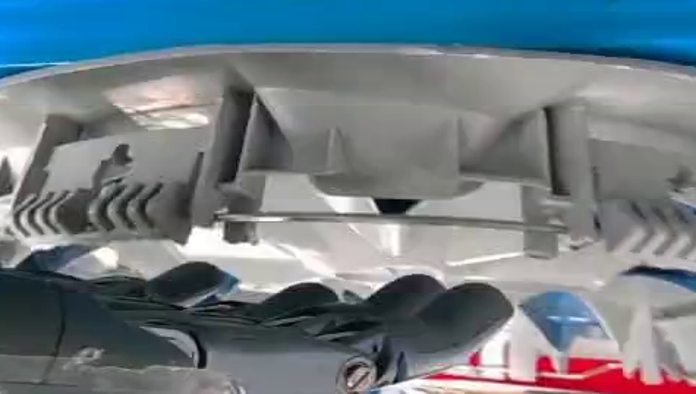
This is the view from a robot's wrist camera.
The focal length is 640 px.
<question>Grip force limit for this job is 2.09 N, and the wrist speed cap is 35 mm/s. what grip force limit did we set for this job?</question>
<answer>The grip force limit is 2.09 N.</answer>
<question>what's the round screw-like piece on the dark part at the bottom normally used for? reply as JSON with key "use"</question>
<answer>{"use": "fastening parts together"}</answer>
<question>i need the depth for the spot at (383, 129)
(in centimeters) Return JSON.</question>
<answer>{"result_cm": 17.5}</answer>
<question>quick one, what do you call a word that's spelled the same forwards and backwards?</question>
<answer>It's called a palindrome.</answer>
<question>How distant is the spot at (182, 125) from the spot at (383, 129), in centimeters? Return JSON.</question>
<answer>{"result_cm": 6.3}</answer>
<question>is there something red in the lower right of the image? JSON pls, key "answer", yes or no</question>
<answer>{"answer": "yes"}</answer>
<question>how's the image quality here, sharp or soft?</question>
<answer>Soft and a bit blurry</answer>
<question>Along the viewing direction, how far away is the spot at (126, 182), in centimeters? Return JSON.</question>
<answer>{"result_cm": 17.5}</answer>
